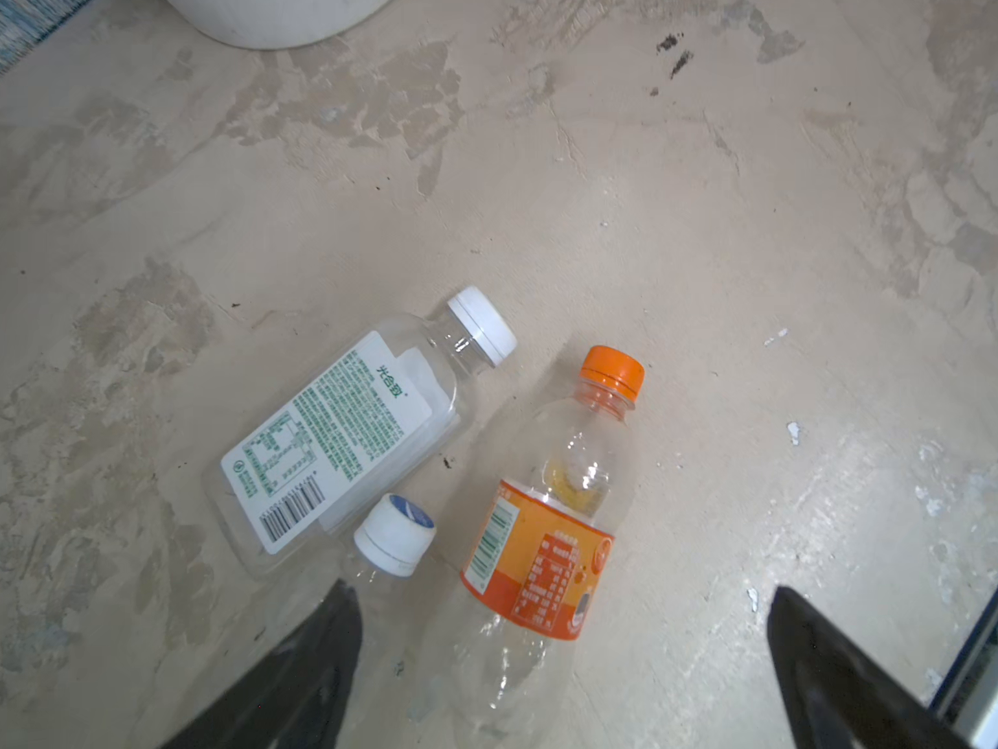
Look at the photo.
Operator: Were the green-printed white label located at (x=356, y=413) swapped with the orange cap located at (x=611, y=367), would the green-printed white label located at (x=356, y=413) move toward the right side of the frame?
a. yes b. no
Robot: a
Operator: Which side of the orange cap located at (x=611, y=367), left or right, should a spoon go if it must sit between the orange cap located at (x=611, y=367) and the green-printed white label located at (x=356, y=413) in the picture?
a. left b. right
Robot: a
